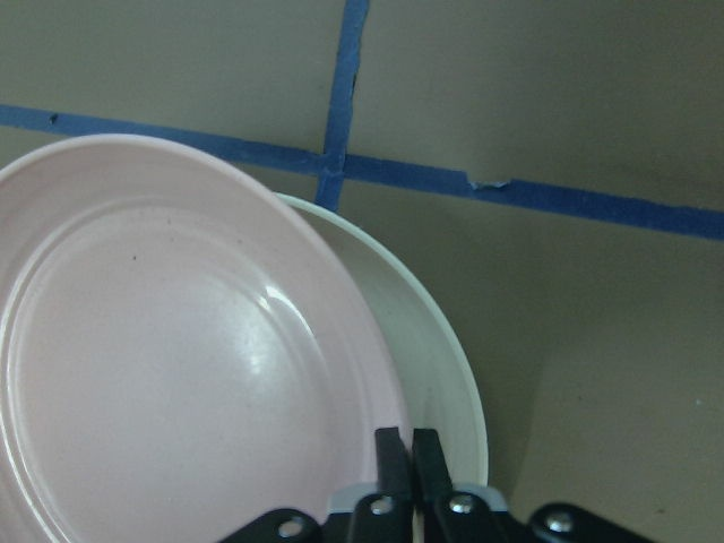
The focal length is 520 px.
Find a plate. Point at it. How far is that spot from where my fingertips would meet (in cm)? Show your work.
Where the fingertips would meet: at (405, 461), depth ≈ 16.0 cm
Plate: at (441, 393), depth ≈ 20.6 cm
Ahead = object depth - fingertip depth = 20.6 - 16.0 = 4.6 cm
Right of the fingertips ≈ 1.8 cm
Down from the fingertips ≈ -1.1 cm
Distance = √(ahead² + right² + down²) = √(4.6² + 1.8² + (-1.1)²) = 5.1 cm
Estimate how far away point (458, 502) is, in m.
0.113
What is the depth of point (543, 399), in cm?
20.5
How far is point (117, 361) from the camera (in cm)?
19.3
